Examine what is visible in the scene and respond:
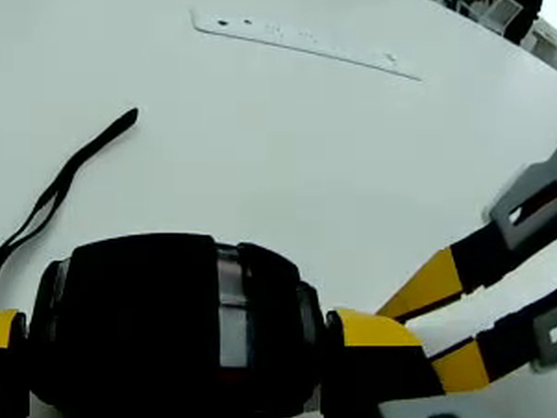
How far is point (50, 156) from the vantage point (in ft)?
0.620

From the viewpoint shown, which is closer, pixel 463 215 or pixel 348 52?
pixel 463 215

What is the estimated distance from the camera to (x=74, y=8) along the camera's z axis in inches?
11.92

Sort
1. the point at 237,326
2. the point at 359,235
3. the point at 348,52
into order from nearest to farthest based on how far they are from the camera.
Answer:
the point at 237,326, the point at 359,235, the point at 348,52

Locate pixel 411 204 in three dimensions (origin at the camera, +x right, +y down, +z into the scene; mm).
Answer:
(101, 0, 283)

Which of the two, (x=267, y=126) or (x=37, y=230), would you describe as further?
(x=267, y=126)

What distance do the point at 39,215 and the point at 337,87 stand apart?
290 mm

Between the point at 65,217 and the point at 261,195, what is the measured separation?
0.368 feet

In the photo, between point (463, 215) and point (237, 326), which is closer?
point (237, 326)

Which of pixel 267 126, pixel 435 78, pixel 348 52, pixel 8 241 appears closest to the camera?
pixel 8 241

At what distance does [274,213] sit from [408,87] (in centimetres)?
29.5

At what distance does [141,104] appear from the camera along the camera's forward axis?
9.66 inches

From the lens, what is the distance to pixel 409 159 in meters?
0.323

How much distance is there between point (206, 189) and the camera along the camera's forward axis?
0.219m

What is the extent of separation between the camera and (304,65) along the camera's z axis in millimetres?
370

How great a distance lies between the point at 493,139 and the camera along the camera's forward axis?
0.437m

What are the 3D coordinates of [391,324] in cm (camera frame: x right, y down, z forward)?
(3.4, 3.4, 10.8)

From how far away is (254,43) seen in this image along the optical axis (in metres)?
0.366

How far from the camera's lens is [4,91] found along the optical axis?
203mm

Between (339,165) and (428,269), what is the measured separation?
13.6 cm

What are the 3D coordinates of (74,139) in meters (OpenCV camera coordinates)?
(-0.118, -0.039, 0.204)

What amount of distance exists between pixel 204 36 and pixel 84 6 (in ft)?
0.416

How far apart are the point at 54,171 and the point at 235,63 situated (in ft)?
0.645
